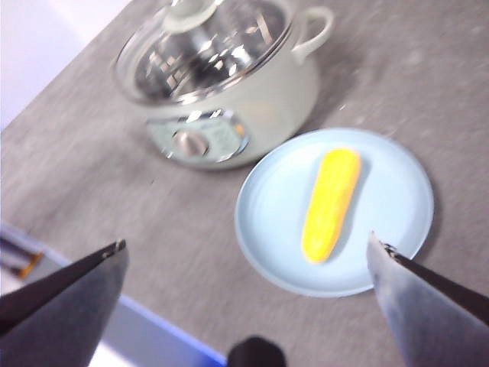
Prompt: For the lid to come in line with the fixed gripper, does it have to move right? Answer yes or no.
Response: yes

Prompt: Lateral alignment with the plate at 391,204: which direction should the gripper move?
Response: right

Prompt: In the wrist camera image, does the lid need to be moved right or left to be at the corn?
Response: right

Prompt: If the robot picked up the corn, which way would it have to carry it in the image to reach the lid, down or up?
Response: up

Prompt: Where is the plate at 391,204 vertically in the frame compared to the lid, up or down?
Response: down

